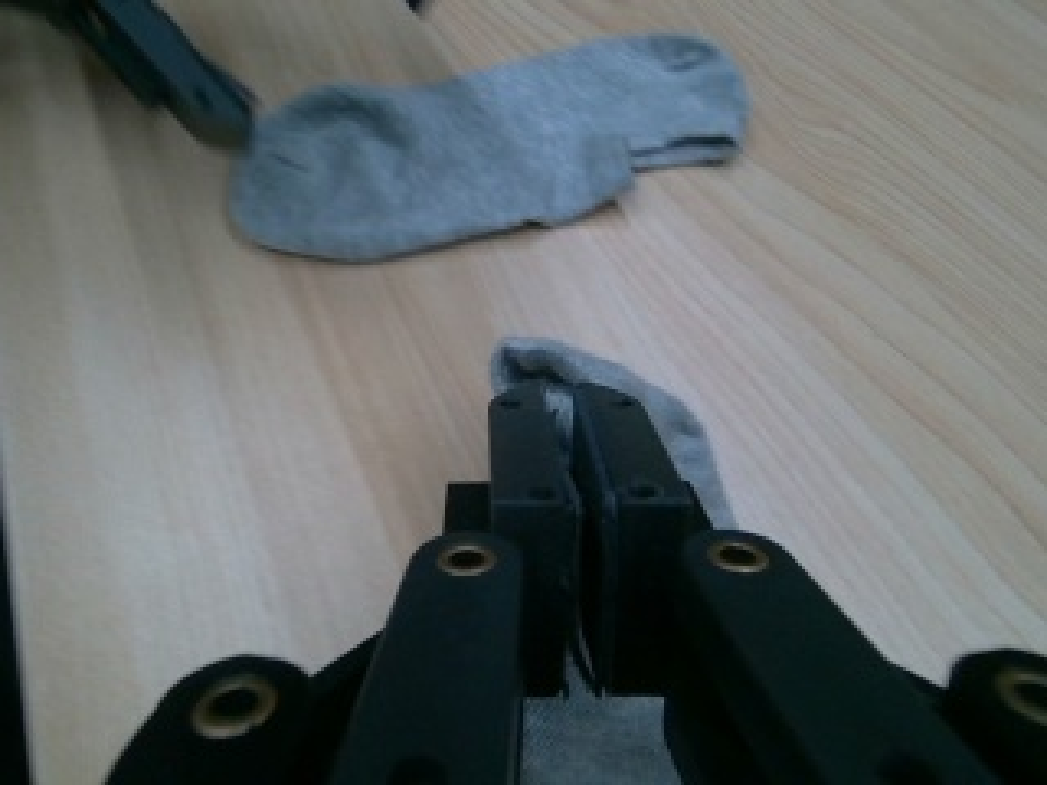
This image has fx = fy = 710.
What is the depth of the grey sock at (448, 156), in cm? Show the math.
Real span ≈ 17.7 cm
Edge pixels: (233, 193), (742, 107)
Span in pixels = √((742 - 233)² + (193 - 107)²) = 516 px
Distance = focal length · real span / span in pixels = 710 · 17.7 / 516 = 24.4 cm
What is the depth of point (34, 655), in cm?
15.4
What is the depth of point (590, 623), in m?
0.08
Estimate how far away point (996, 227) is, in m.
0.23
